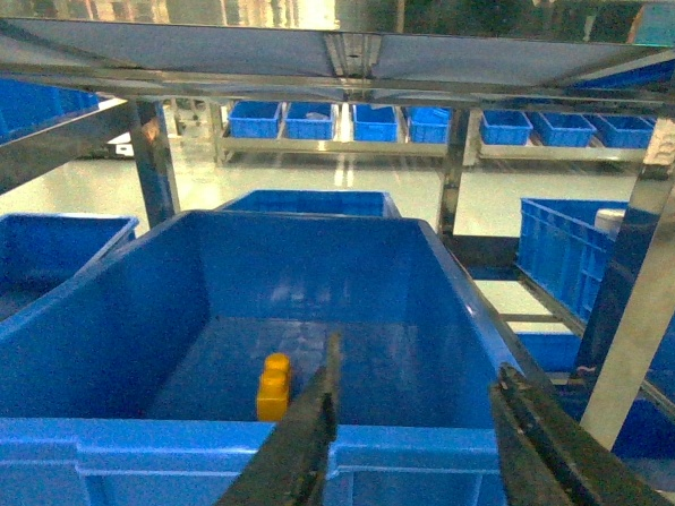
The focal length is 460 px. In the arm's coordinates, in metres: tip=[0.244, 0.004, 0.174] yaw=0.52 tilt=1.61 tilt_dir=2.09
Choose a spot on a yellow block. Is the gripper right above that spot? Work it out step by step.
Yellow block: pixel (274, 388)
Going straight down, the gripper lands: below the picture
Error right in the picture ≈ -0.103 m
Error up in the picture ≈ 0.283 m
Picture right, in the arm's axes = (cos(yaw), sin(yaw)) = (cos(0.52), sin(0.52)) = (0.868, 0.497)
Picture up, in the arm's axes = (-sin(yaw), cos(yaw)) = (-0.497, 0.868)
Move = error right · picture right + error up · picture up = -0.103 · (0.868, 0.497) + 0.283 · (-0.497, 0.868) = (-0.230, 0.194) m
Goal = tip + move = (0.244, 0.004) + (-0.230, 0.194) = (0.014, 0.198) m
Distance to move = √((-0.230)² + 0.194²) = 0.301 m
Lined up (within 0.02 m)? 0.301 ≥ 0.02, so no
